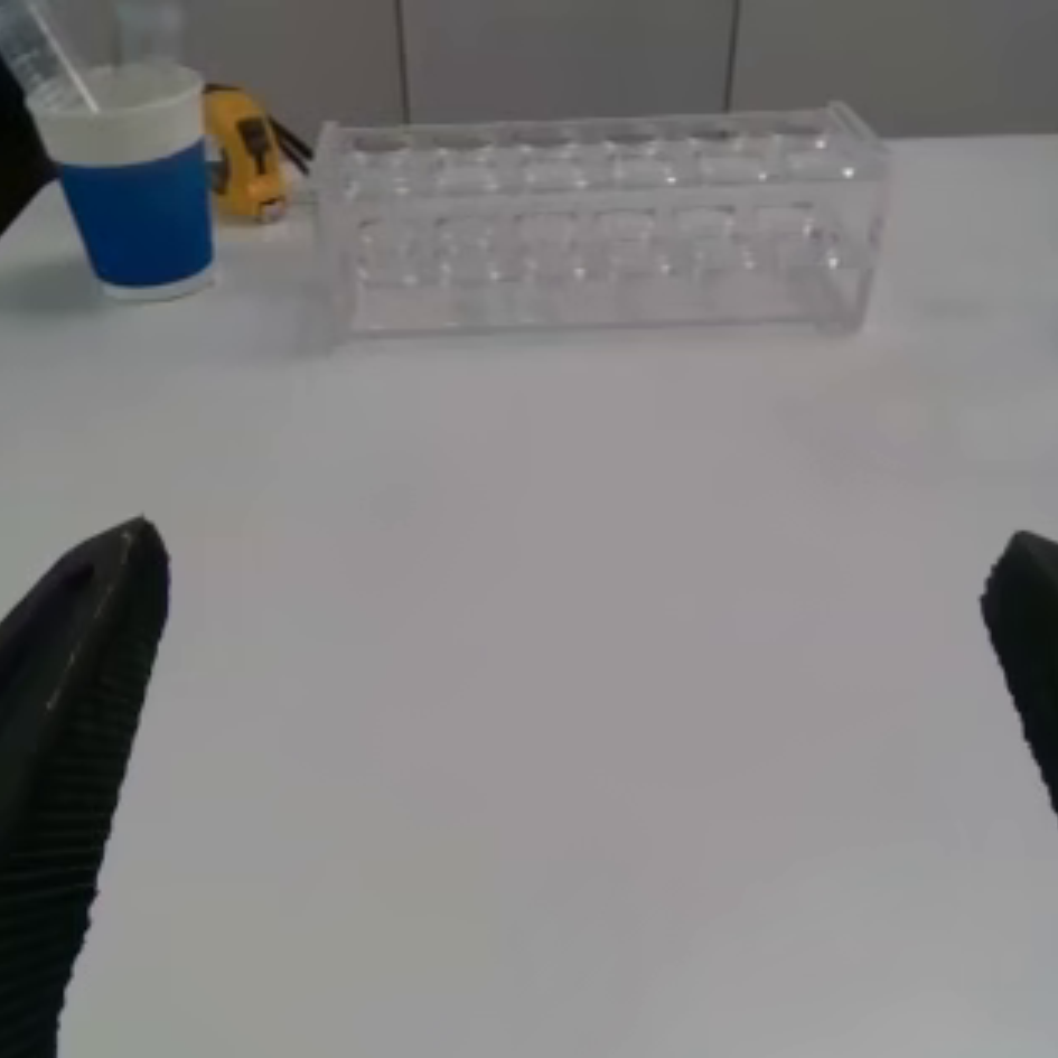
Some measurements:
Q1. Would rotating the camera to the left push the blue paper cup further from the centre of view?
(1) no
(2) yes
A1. 1

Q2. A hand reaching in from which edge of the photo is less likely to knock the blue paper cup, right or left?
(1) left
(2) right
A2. 2

